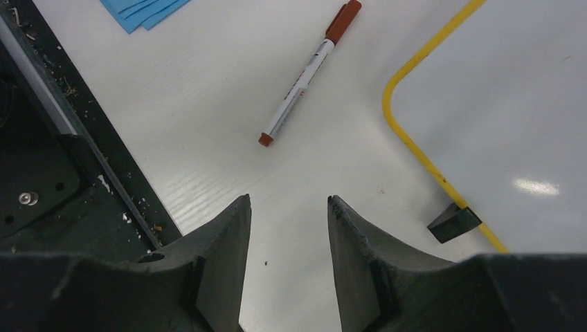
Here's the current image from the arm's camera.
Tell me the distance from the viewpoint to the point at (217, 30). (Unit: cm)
24.7 cm.

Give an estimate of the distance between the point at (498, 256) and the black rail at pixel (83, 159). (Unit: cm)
26.5 cm.

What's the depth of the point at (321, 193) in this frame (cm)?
22.9 cm.

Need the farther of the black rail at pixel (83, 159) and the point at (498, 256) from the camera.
The black rail at pixel (83, 159).

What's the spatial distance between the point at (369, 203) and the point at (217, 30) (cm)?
18.7 cm.

